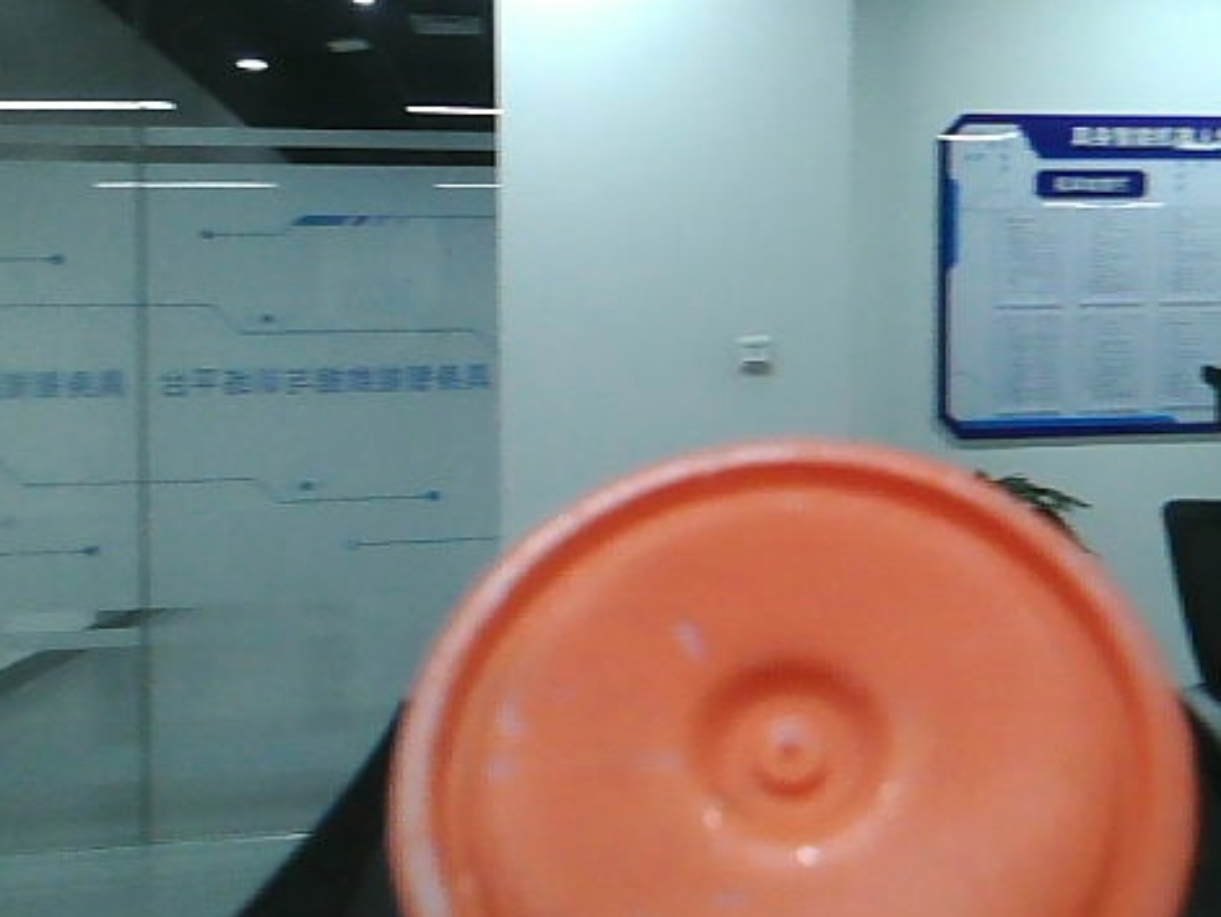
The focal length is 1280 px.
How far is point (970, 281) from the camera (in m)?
3.443
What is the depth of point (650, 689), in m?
0.085
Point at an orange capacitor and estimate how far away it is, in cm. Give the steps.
Pixel: (793, 772)
Opposite edges: (396, 767), (1191, 767)
Apparent size = 1191 - 396 = 795 px
True size ~ 5.1 cm
Depth = focal length * true size / apparent size = 1280 * 5.1 / 795 = 8.2 cm
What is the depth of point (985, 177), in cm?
346.6
